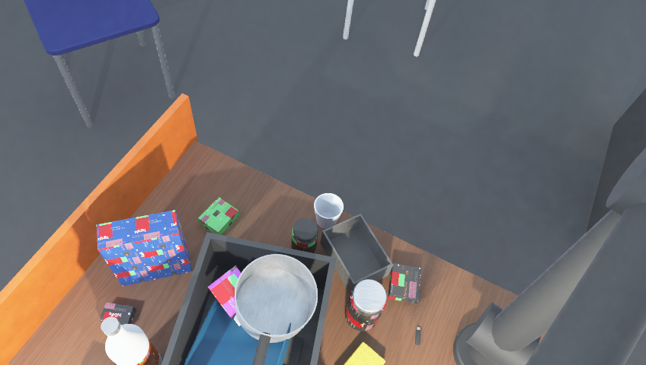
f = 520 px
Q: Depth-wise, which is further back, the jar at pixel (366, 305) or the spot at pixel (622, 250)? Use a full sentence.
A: As for the jar at pixel (366, 305) and the spot at pixel (622, 250), the farther away is the jar at pixel (366, 305).
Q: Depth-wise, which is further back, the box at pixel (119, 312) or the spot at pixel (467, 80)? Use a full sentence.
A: As for the box at pixel (119, 312) and the spot at pixel (467, 80), the farther away is the spot at pixel (467, 80).
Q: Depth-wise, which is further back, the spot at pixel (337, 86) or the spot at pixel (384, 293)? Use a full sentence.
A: As for the spot at pixel (337, 86) and the spot at pixel (384, 293), the farther away is the spot at pixel (337, 86).
